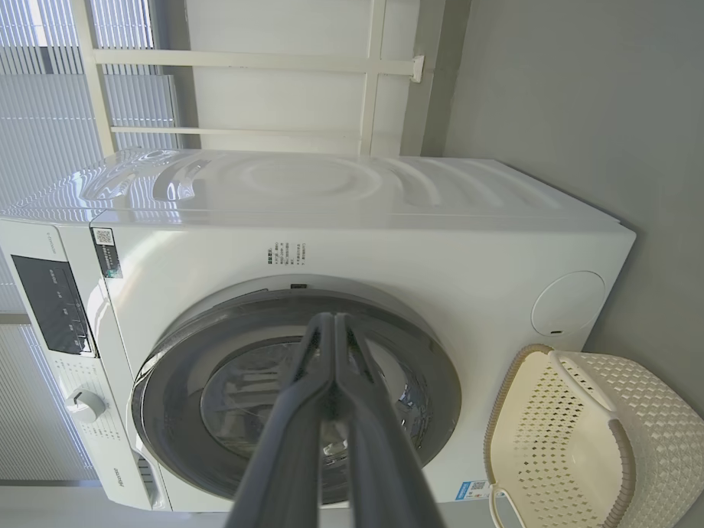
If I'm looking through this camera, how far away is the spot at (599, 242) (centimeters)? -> Roughly 46.2 centimeters from the viewpoint.
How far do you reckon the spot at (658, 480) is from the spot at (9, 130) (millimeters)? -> The distance is about 1390 millimeters.
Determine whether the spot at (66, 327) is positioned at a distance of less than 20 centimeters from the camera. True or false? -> False
